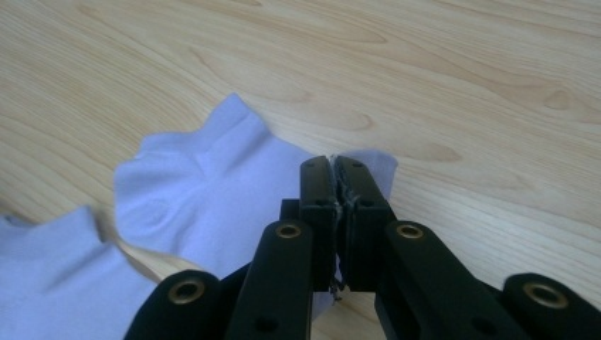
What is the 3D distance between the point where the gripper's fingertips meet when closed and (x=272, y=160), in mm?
69

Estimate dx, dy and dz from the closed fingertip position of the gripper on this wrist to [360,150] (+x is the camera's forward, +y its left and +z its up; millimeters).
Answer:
(62, -25, 17)

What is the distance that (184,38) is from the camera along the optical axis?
0.224 metres

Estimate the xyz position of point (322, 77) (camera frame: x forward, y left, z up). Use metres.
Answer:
(0.198, -0.014, 0.060)

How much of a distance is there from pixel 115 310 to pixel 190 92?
0.133m

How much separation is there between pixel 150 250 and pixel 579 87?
0.259 metres

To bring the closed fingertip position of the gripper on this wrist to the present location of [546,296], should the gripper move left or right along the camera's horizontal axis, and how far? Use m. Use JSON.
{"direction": "right", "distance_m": 0.033}

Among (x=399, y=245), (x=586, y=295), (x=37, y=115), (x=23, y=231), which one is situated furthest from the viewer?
(x=37, y=115)

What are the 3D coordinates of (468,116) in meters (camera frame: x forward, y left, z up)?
(0.178, -0.098, 0.031)

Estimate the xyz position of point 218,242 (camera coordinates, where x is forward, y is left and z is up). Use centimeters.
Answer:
(16.3, 4.3, -3.9)

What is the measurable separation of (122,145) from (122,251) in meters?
0.068

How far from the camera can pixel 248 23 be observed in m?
0.224

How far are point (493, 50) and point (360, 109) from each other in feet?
0.313

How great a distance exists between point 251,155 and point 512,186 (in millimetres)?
140

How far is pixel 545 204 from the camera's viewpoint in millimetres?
154

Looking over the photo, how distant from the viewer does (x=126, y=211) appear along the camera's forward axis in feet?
0.568

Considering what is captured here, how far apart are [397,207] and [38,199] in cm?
20.9

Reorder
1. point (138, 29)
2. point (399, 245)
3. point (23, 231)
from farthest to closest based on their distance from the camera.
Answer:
point (138, 29), point (23, 231), point (399, 245)

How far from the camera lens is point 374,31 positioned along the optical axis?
20.9cm

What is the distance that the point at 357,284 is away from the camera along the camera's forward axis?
0.077 meters

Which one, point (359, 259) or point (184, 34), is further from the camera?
point (184, 34)

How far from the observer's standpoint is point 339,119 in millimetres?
185

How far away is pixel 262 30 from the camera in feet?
0.721

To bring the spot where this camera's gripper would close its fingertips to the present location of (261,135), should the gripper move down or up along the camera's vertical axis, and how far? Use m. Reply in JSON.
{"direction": "up", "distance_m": 0.026}

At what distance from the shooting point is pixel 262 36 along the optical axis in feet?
0.715

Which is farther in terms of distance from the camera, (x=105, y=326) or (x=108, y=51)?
(x=108, y=51)

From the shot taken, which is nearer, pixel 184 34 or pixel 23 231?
pixel 23 231
